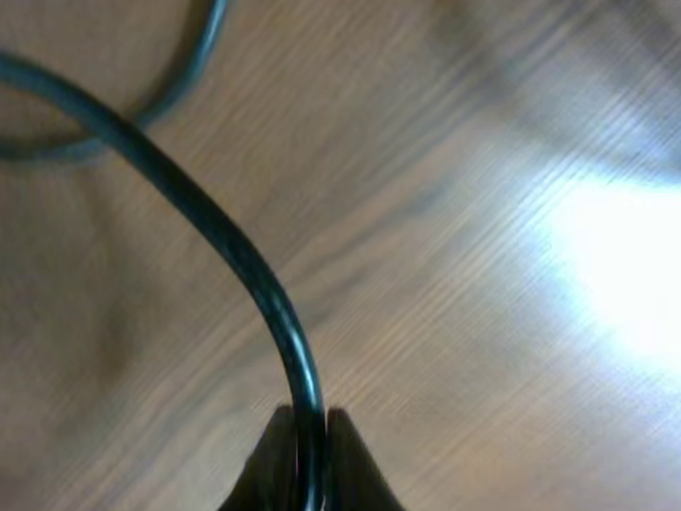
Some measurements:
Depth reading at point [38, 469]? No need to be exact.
161 mm.
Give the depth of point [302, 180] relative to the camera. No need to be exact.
143 mm.
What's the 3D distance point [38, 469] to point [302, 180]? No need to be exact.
140 mm.
